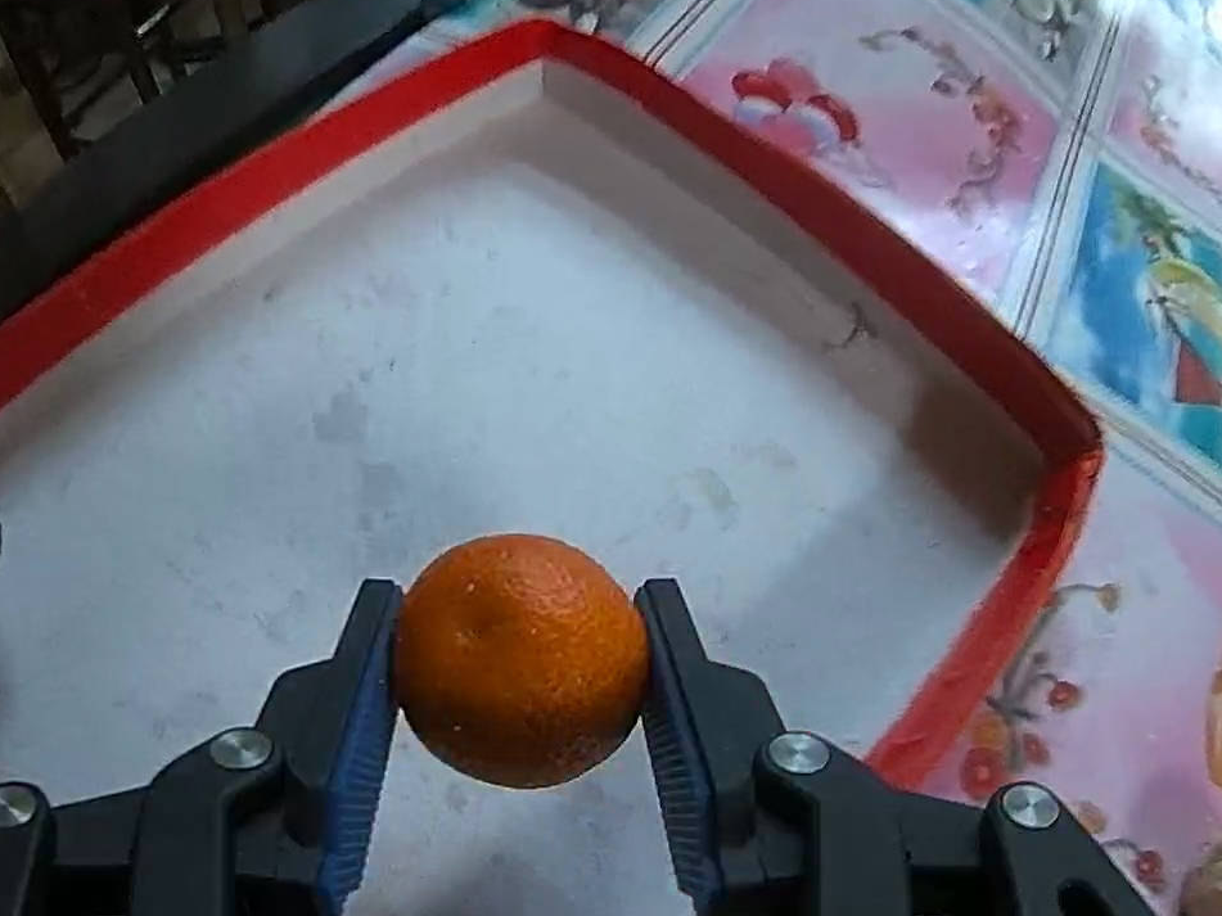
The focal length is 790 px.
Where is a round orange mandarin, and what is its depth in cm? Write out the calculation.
Position in the image: (519, 660)
Opposite edges: (392, 661), (649, 661)
Apparent size = 649 − 392 = 257 px
Real size ≈ 3.3 cm
Depth = focal length × real size ÷ apparent size = 790 × 3.3 ÷ 257 = 10.1 cm
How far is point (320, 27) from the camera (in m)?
0.30
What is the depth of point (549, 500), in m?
0.17
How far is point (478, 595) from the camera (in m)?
0.10
